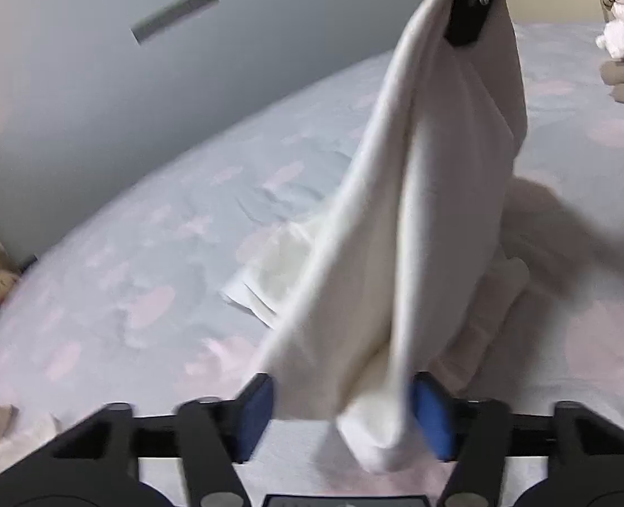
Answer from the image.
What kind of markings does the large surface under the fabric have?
Pale pink blotches
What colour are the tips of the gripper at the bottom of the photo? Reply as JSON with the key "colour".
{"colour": "blue"}
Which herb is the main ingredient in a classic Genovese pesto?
Basil
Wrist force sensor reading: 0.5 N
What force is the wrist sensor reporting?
The wrist sensor is reporting a force of 0.5 N.
camera distance: the point at (131, 257) less than the point at (432, 201)?
no
What depth would a depth sensor at the camera report for the spot at (170, 96) (m)? Just the number.
1.77
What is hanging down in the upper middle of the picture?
A piece of white fabric
